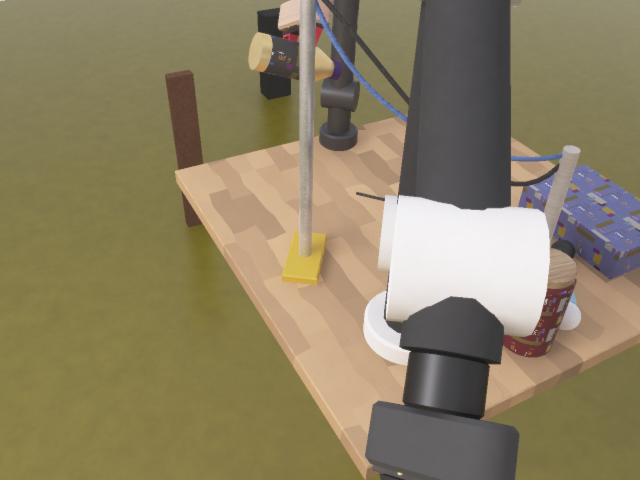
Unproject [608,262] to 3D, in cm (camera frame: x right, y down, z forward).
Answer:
(47.0, 3.7, 100.4)

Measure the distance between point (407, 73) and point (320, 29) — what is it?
110.89 inches

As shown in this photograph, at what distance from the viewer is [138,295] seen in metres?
2.092

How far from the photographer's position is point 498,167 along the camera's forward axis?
1.547 ft

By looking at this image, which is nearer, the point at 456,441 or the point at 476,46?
the point at 456,441

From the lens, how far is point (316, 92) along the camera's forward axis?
10.986 feet

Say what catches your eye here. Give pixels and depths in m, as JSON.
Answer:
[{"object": "bottle", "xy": [287, 58], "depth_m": 0.897}]

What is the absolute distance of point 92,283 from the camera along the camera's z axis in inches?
83.96

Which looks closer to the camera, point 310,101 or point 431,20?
point 431,20

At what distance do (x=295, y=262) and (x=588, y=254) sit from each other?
0.493 meters

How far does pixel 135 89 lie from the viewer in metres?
3.327

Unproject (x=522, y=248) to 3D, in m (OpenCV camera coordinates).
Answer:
(0.141, 0.006, 0.430)

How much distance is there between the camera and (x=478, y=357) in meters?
0.433

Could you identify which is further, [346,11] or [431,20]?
[346,11]

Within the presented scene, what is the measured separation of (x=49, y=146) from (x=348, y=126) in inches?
79.85

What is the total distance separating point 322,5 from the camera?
87.4 centimetres

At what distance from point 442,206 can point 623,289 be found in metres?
0.678

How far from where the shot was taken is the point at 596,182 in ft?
3.721
